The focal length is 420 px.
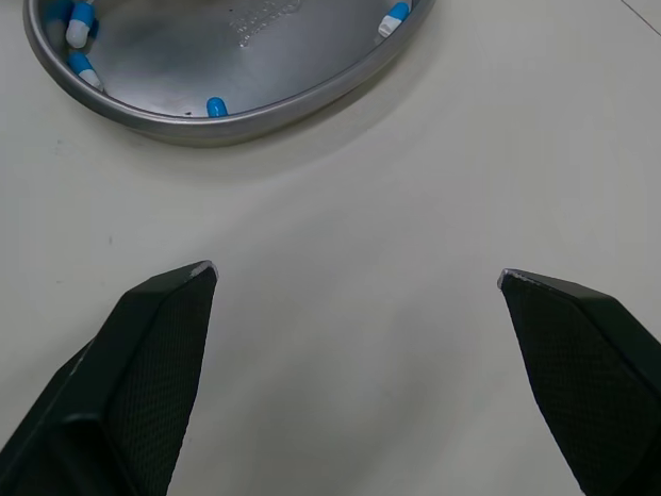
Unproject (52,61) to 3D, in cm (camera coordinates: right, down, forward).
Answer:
(-9.7, -6.5, 14.4)

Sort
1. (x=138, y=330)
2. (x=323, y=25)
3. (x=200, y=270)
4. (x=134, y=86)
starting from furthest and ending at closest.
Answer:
(x=323, y=25), (x=134, y=86), (x=200, y=270), (x=138, y=330)

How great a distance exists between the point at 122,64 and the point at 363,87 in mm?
102

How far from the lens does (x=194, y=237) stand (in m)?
0.153

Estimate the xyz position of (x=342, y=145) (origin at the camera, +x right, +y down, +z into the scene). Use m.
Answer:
(0.005, -0.043, 0.175)

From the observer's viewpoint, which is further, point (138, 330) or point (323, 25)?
point (323, 25)

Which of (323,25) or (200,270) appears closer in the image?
(200,270)

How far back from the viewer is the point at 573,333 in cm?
7.3

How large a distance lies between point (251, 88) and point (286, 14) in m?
0.046

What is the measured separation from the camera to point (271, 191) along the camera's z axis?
6.46 inches

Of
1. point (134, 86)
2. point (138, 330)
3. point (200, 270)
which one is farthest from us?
point (134, 86)

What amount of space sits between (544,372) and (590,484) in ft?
0.067

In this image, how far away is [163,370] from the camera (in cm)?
6.8

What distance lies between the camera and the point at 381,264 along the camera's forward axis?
16.0 cm

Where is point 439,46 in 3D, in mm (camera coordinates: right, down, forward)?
(52, -96, 197)

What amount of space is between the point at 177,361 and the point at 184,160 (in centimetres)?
10.8

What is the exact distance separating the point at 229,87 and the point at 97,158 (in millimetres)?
60

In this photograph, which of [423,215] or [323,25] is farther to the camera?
[323,25]

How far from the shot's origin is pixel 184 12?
18.4 cm

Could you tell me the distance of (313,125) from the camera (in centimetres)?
17.6

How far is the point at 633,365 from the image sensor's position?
0.198ft

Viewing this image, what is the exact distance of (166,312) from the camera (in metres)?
0.071

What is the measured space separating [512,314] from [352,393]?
6.4 cm
